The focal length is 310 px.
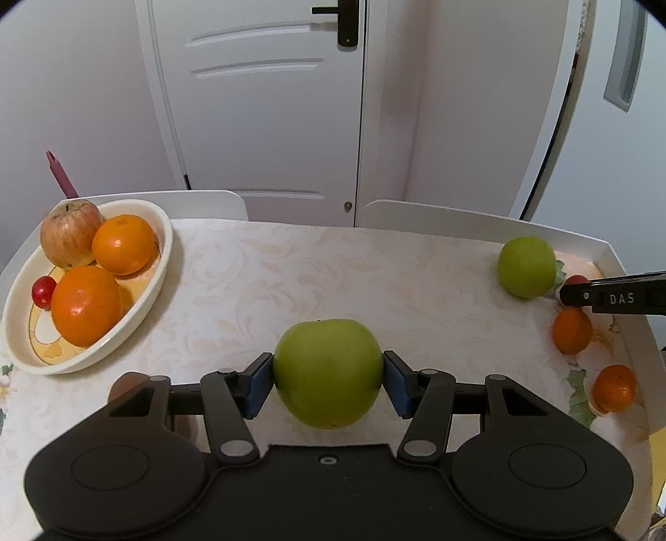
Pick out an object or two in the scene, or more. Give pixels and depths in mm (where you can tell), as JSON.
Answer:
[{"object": "red-yellow apple", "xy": [70, 233], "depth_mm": 201}, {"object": "green apple", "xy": [328, 371], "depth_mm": 121}, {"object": "small red fruit", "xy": [43, 291]}, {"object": "cream bowl", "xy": [160, 271], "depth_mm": 203}]

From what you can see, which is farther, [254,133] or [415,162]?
[254,133]

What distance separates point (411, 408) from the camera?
3.95 inches

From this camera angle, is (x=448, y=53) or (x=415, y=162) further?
(x=415, y=162)

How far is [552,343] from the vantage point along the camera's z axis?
0.201 meters

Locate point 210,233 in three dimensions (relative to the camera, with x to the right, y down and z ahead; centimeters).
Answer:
(-11.0, -5.2, 27.3)

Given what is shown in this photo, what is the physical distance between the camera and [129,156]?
0.903 meters

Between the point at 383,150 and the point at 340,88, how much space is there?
28.7 centimetres

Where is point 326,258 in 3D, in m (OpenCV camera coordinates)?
(-0.001, -0.025, 0.255)

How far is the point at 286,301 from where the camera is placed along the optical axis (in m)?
0.228

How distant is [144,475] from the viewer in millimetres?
46

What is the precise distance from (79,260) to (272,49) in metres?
0.968

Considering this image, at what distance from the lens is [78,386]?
0.565 feet

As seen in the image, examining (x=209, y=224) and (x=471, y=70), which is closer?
(x=209, y=224)

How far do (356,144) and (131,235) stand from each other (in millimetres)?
1013

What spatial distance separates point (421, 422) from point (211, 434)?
2.07 inches

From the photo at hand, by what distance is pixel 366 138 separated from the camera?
103.5 cm

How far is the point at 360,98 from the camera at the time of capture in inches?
36.14
